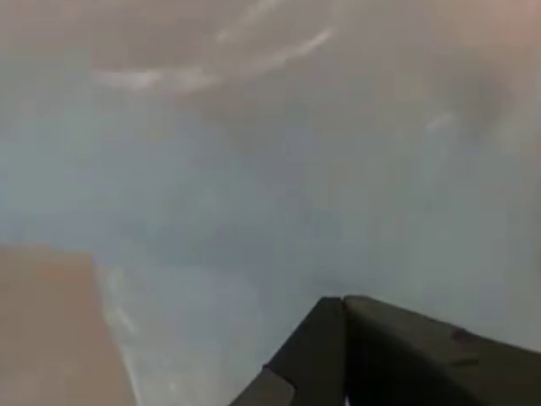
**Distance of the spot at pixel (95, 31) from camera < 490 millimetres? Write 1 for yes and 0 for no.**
1

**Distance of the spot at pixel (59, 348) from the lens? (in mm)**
Along the camera's viewing axis, the spot at pixel (59, 348) is 268 millimetres out.

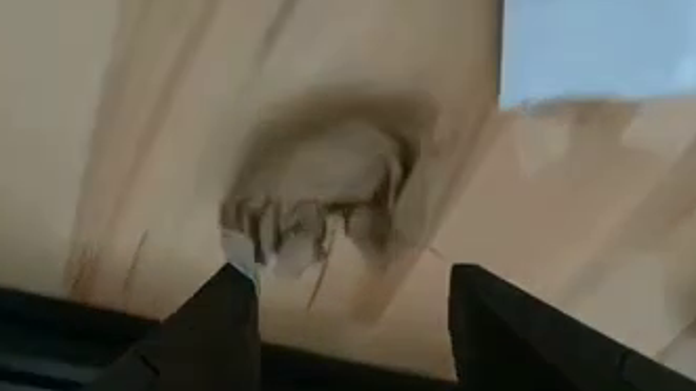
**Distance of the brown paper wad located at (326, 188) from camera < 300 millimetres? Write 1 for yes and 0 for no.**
1

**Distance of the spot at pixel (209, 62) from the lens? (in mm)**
Along the camera's viewing axis, the spot at pixel (209, 62) is 142 millimetres out.

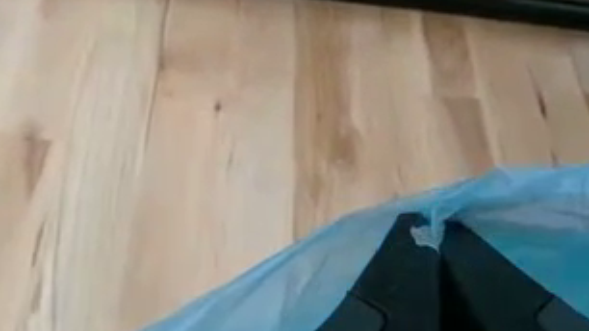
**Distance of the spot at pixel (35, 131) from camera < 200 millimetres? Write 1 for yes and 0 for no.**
0

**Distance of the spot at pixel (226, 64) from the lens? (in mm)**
Along the camera's viewing axis, the spot at pixel (226, 64) is 432 millimetres out.

